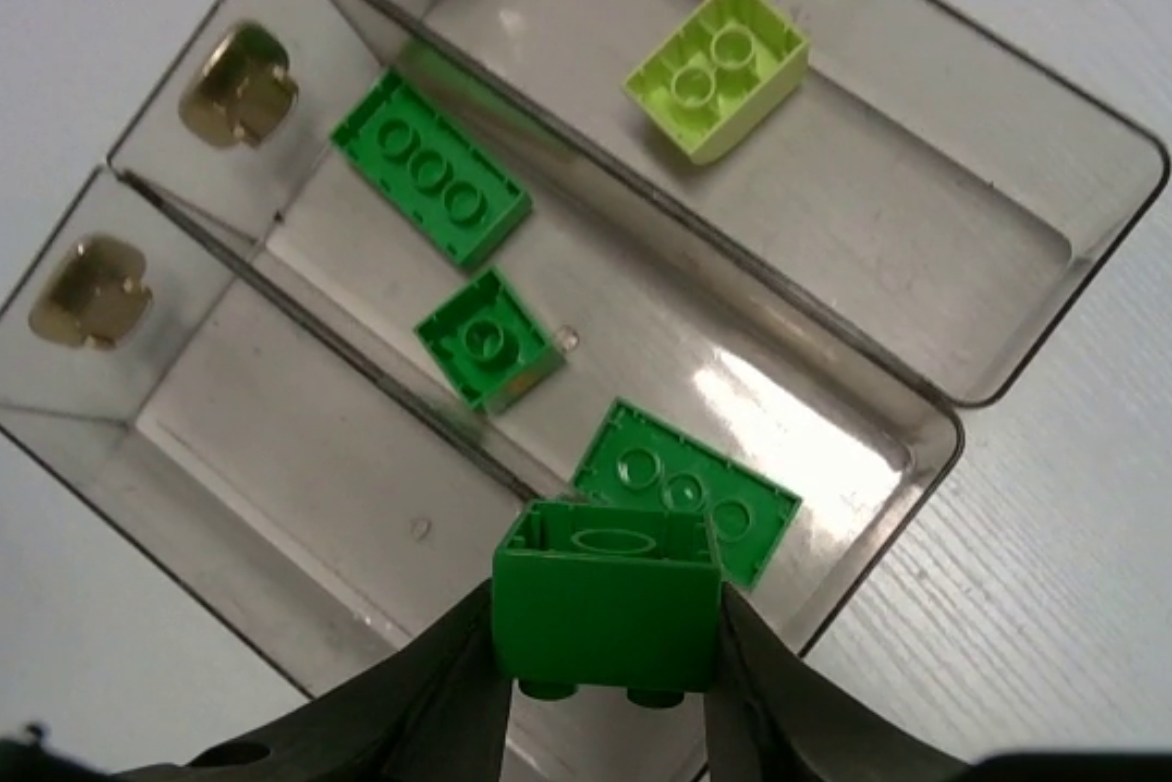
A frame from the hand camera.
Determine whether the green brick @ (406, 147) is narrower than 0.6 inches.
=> no
